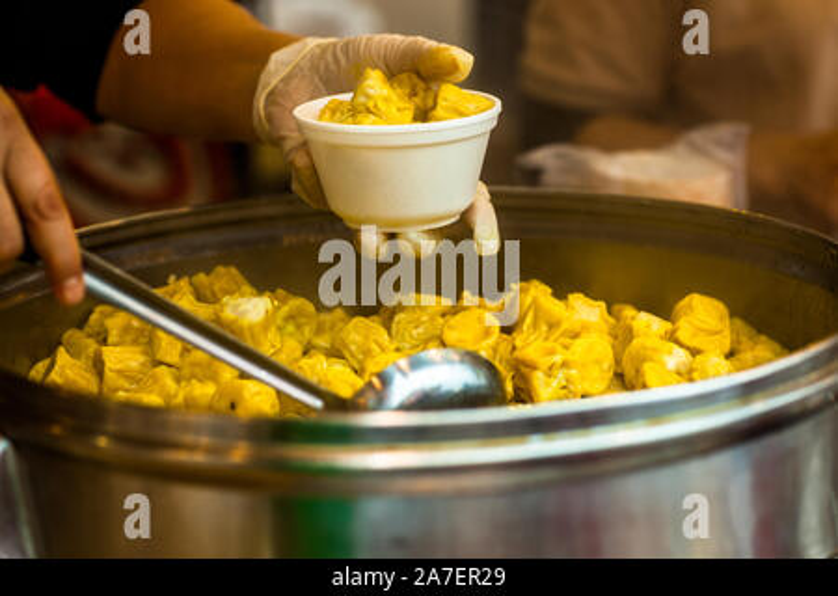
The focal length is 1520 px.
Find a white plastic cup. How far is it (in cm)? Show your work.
Position in the image: (397, 166)
Edges: (315, 164), (479, 170)
Span in pixels = √((479 - 315)² + (170 - 164)²) = 164 px
Real span ≈ 9.5 cm
Depth = focal length × real span / span in pixels = 1520 × 9.5 / 164 = 88.0 cm
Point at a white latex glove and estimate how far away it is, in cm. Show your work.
Position in the image: (339, 77)
Edges: (274, 53), (496, 222)
Span in pixels = √((496 - 274)² + (222 - 53)²) = 279 px
Real span ≈ 18.7 cm
Depth = focal length × real span / span in pixels = 1520 × 18.7 / 279 = 101.9 cm
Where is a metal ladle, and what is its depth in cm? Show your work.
Position in the image: (377, 393)
Edges: (23, 259), (503, 401)
Span in pixels = √((503 - 23)² + (401 - 259)²) = 501 px
Real span ≈ 27.5 cm
Depth = focal length × real span / span in pixels = 1520 × 27.5 / 501 = 83.4 cm
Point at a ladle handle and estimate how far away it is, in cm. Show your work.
Position in the image: (194, 330)
Edges: (27, 244), (339, 408)
Span in pixels = √((339 - 27)² + (408 - 244)²) = 352 px
Real span ≈ 19.0 cm
Depth = focal length × real span / span in pixels = 1520 × 19.0 / 352 = 82.0 cm
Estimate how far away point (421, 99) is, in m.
0.921
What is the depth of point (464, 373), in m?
0.871
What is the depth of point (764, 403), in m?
0.772
